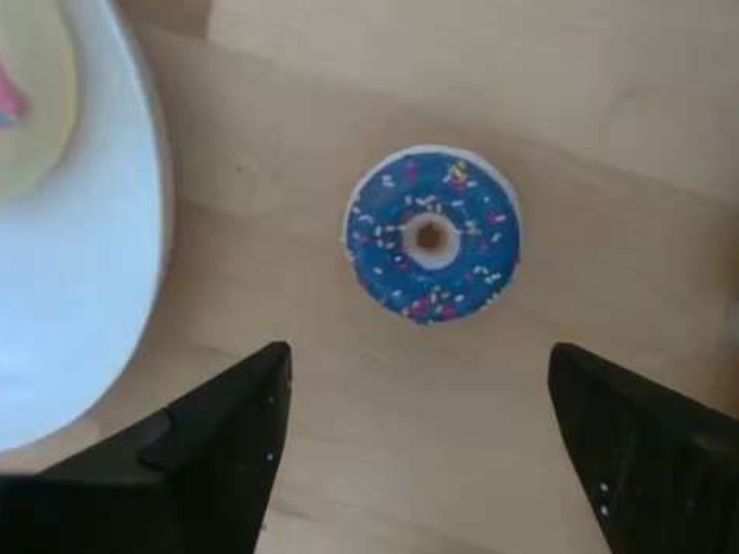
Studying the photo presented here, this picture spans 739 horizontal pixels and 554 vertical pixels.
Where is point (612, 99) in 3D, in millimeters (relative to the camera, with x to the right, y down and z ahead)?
(65, -48, 133)

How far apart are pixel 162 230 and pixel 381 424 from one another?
95 millimetres

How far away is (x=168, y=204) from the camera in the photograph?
14.1cm

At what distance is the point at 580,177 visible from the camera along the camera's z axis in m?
0.141

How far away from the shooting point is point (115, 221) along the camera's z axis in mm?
153

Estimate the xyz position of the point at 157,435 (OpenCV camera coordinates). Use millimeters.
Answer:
(-27, 20, 64)

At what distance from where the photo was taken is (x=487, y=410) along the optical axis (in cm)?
16.7

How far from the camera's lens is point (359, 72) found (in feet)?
0.462

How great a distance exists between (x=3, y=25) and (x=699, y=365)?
210 mm

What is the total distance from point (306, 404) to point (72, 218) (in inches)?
3.78

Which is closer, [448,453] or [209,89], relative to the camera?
[209,89]

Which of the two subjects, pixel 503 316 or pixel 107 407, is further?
pixel 107 407

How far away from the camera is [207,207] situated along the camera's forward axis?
0.521 ft

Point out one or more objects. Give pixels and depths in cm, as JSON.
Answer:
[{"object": "small dark blue donut", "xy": [431, 233], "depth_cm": 14.2}, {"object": "white plate", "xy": [25, 310], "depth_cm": 17.7}]

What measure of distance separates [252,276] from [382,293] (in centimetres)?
4.7

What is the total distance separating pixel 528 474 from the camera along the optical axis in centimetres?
17.2

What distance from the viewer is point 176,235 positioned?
16.4 centimetres

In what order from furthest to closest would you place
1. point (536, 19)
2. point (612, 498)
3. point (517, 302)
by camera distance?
point (517, 302) > point (536, 19) > point (612, 498)
